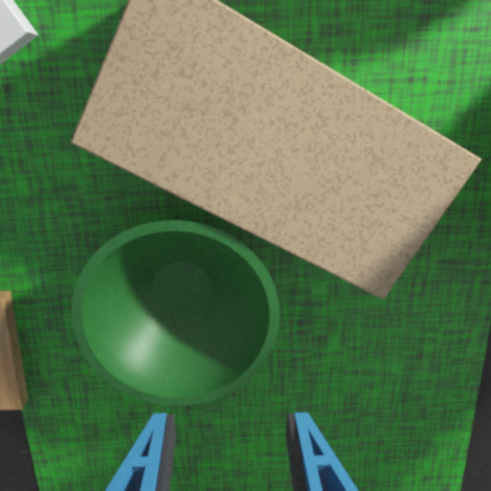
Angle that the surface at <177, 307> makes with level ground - 0 degrees
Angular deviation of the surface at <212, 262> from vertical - 47 degrees
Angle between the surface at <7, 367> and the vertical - 89 degrees
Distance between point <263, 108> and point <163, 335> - 12.4 cm
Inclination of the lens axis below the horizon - 71 degrees
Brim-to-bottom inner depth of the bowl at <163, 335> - 3.2 cm
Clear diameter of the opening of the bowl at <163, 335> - 8.3 cm
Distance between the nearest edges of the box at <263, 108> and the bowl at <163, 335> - 0.5 cm
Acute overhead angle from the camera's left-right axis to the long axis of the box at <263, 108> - 29 degrees
